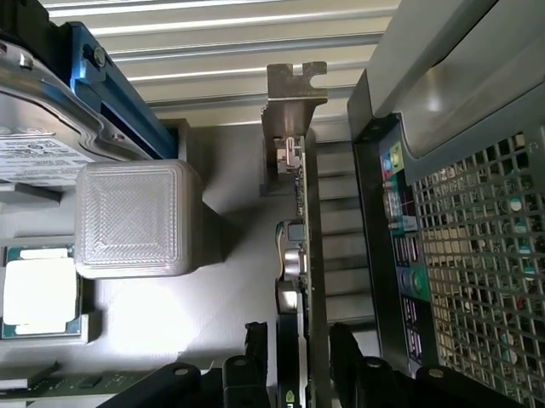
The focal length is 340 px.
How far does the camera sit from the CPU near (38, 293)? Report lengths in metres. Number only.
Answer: 0.198
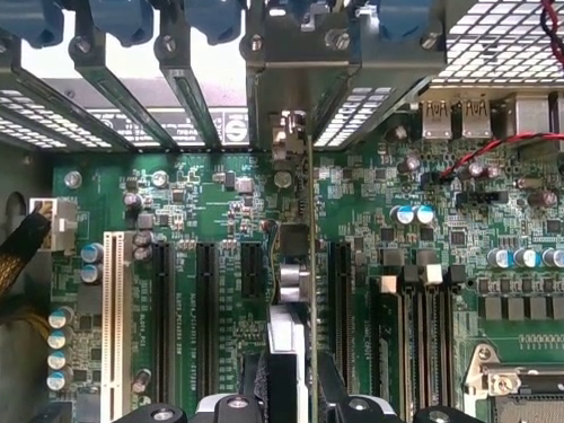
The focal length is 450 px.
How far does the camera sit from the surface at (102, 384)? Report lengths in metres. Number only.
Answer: 0.193
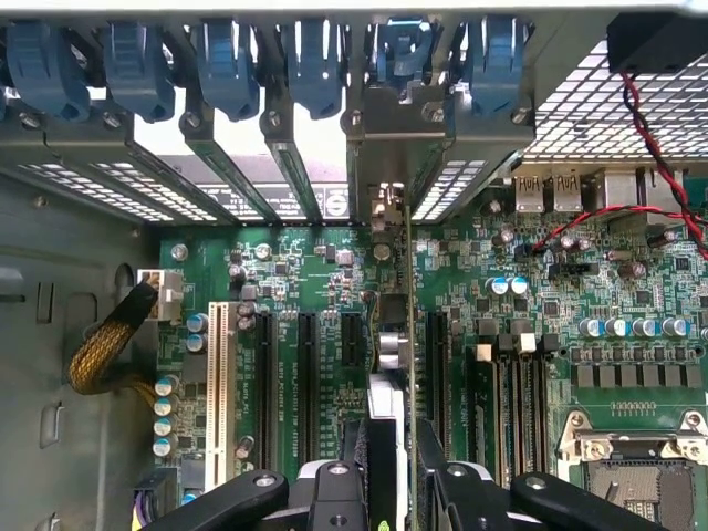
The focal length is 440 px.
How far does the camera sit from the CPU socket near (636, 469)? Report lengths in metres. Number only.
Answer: 0.204
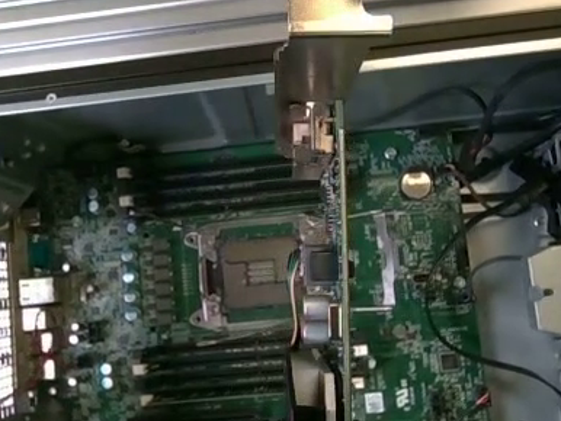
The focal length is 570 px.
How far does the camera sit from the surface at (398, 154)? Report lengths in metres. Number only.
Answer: 0.407
